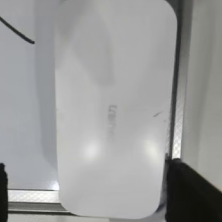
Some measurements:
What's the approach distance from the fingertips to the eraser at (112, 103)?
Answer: roughly 5.4 centimeters
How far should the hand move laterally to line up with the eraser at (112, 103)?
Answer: 1.6 centimeters to the right
